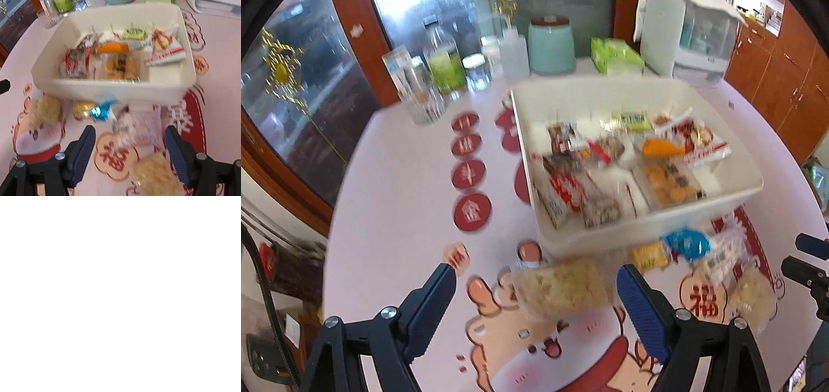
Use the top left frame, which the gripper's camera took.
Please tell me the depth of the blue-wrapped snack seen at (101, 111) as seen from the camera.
0.229 m

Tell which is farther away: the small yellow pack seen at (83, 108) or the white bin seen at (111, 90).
the small yellow pack

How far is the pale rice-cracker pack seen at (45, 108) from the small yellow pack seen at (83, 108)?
0.087 m

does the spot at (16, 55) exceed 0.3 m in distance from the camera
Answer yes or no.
yes

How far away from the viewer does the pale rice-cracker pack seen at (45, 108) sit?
0.276 m

